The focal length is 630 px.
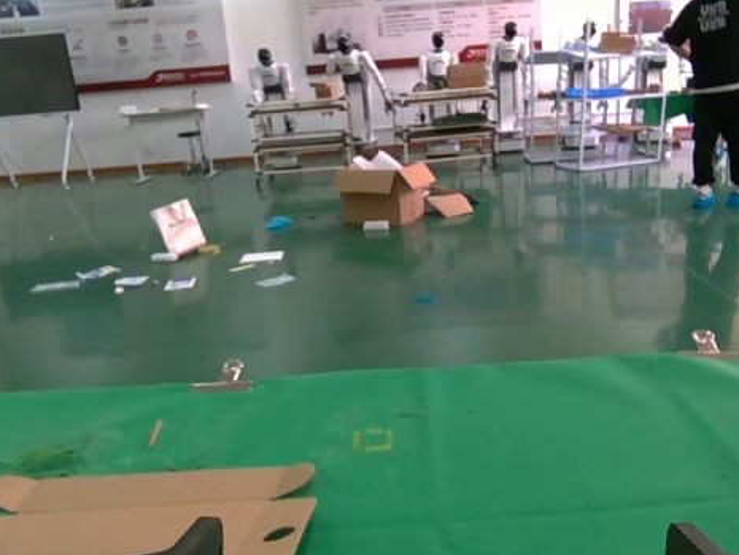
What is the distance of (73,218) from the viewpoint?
545.4 centimetres

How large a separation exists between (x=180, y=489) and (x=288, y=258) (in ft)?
11.338

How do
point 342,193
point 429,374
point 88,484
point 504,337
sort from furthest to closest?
point 342,193 → point 504,337 → point 429,374 → point 88,484

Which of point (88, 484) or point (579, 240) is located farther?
point (579, 240)

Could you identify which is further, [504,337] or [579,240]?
[579,240]

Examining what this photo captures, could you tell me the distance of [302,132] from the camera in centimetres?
664.0

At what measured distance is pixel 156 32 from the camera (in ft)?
20.943

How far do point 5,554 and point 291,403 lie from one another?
1.001 ft

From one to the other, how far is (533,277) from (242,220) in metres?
2.557

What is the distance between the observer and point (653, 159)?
19.239 ft

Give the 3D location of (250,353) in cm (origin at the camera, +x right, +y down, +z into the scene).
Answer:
(-50.7, 32.6, 270.5)

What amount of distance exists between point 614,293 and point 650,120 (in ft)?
12.518

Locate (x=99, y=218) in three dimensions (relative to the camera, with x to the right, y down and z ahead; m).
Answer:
(-2.278, -0.499, 5.382)

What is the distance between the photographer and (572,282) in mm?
3226

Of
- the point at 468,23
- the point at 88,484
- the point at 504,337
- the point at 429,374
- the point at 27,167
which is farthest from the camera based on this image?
the point at 27,167

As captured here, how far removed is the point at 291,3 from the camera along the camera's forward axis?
6217mm

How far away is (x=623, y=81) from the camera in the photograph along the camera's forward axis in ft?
20.059

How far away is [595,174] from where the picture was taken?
580.8cm

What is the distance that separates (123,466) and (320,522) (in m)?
0.231

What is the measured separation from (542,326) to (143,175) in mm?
5608

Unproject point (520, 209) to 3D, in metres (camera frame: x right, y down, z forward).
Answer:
(1.166, -0.528, 4.745)

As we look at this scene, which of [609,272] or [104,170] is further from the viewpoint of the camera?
[104,170]

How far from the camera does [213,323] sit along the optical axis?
305.4cm
